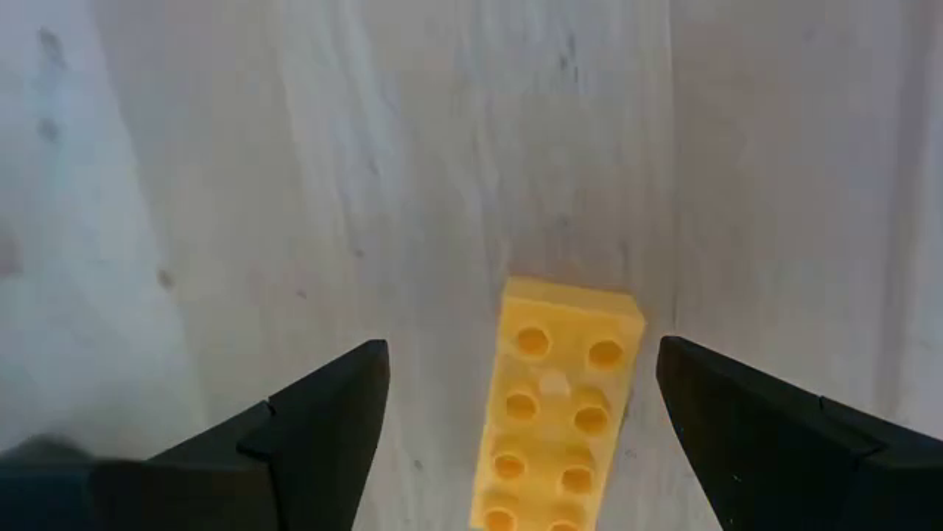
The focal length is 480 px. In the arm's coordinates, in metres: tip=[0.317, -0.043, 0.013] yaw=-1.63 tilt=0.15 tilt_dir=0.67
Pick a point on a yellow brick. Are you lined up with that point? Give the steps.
Yellow brick: at (570, 329)
Where the gripper would land: (519, 353)
Error right in the image: about 0.012 m
Error up in the image: about 0.007 m
Image right, in the arm's axes = (cos(yaw), sin(yaw)) = (cos(-1.63), sin(-1.63)) = (-0.059, -0.998)
Image up, in the arm's axes = (-sin(yaw), cos(yaw)) = (0.998, -0.059)
Move = error right * image right + error up * image up = 0.012 * (-0.059, -0.998) + 0.007 * (0.998, -0.059) = (0.006, -0.012) m
Goal = tip + move = (0.317, -0.043) + (0.006, -0.012) = (0.323, -0.055) m
Length of the move = sqrt(0.006^2 + (-0.012)^2) = 0.013 m
Lined up (within 0.02 m)? 0.013 < 0.02, so yes
